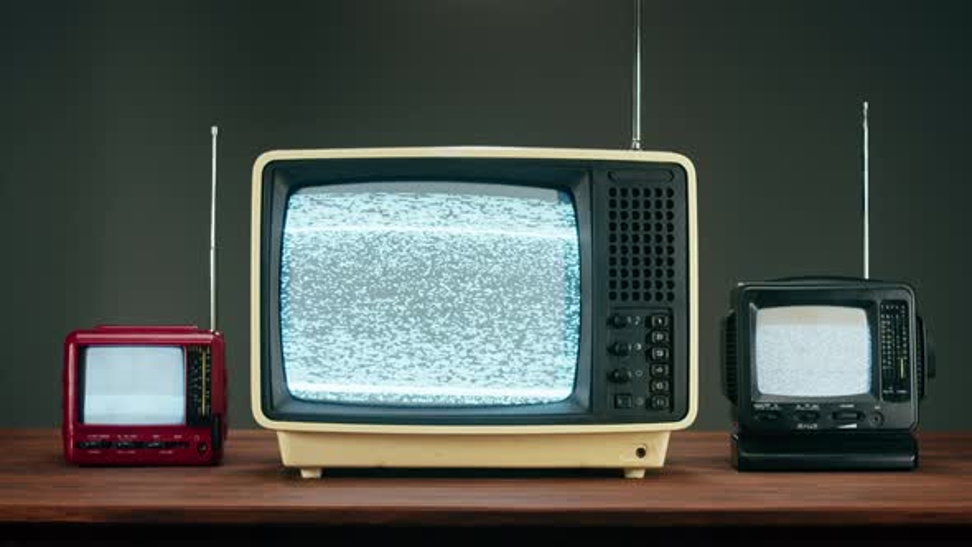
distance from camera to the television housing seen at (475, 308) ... 56.5in.
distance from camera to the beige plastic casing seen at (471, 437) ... 56.2in.
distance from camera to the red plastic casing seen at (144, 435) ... 58.0in.
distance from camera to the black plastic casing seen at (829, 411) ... 57.4in.
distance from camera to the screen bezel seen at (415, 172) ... 56.4in.
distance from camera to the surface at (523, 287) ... 56.7in.
